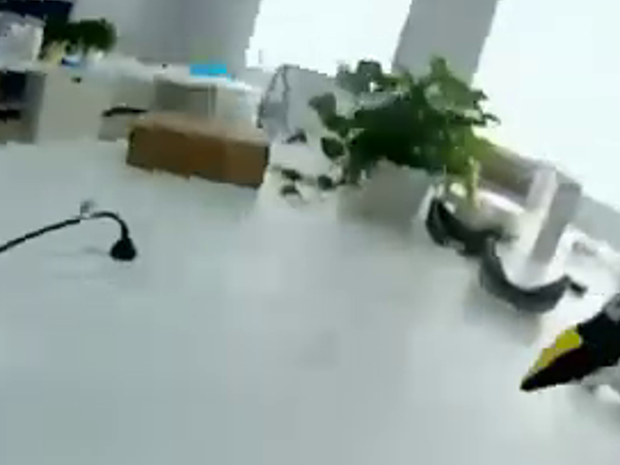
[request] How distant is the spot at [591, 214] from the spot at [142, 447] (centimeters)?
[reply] 257.9 cm
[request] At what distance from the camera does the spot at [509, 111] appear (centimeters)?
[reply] 266.3 cm
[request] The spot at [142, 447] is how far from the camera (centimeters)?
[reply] 32.8 cm
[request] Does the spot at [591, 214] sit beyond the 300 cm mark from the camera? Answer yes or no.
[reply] No
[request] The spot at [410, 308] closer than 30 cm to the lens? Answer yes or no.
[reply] No
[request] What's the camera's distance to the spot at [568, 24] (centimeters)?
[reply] 234.1 cm
